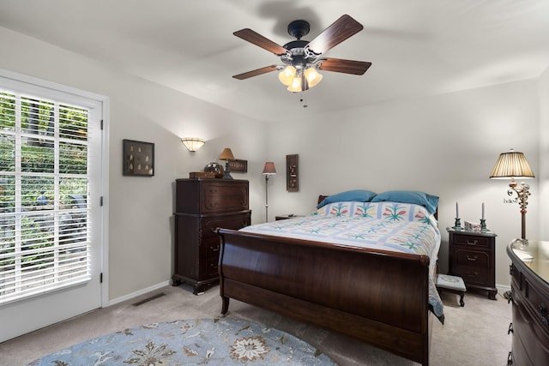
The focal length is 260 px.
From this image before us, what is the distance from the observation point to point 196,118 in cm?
376

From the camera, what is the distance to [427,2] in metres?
1.79

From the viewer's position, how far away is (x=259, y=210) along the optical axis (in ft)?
16.3

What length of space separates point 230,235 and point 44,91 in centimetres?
212

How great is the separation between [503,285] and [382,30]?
132 inches

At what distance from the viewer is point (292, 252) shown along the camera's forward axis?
213 cm

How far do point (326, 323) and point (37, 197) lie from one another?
2.66 m

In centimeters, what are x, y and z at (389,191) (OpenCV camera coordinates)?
(166, 12, 381)

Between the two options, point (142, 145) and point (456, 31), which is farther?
point (142, 145)

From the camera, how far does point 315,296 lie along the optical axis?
1989 mm

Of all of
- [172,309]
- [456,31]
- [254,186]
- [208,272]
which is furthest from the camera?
[254,186]

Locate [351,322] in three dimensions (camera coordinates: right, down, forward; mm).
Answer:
(536, 976, 1831)

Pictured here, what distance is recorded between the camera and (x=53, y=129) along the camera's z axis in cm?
241

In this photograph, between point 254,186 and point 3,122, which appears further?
point 254,186

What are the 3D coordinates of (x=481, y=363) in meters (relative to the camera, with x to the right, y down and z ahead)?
(1.47, 1.28, 1.86)

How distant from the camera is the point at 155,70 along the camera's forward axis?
2910mm

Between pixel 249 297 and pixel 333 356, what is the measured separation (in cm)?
82

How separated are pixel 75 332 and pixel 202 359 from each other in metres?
1.26

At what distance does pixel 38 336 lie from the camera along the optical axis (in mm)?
2197

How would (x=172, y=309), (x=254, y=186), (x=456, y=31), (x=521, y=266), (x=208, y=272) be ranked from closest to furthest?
1. (x=521, y=266)
2. (x=456, y=31)
3. (x=172, y=309)
4. (x=208, y=272)
5. (x=254, y=186)

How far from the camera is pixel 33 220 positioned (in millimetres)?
2273

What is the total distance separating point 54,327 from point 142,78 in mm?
2677

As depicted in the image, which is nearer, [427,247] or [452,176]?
[427,247]
